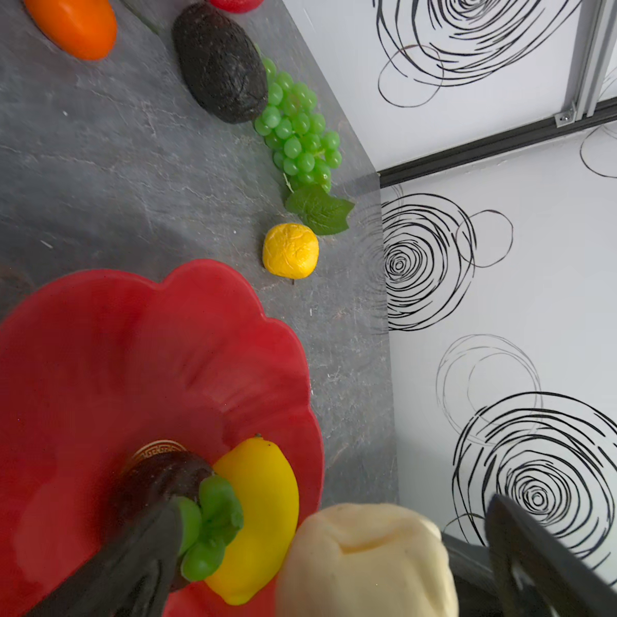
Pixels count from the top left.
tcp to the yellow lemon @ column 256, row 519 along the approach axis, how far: 7.5 cm.
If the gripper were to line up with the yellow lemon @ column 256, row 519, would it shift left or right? Left.
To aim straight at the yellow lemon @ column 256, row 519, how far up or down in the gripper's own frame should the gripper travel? Down: 11.1 cm.
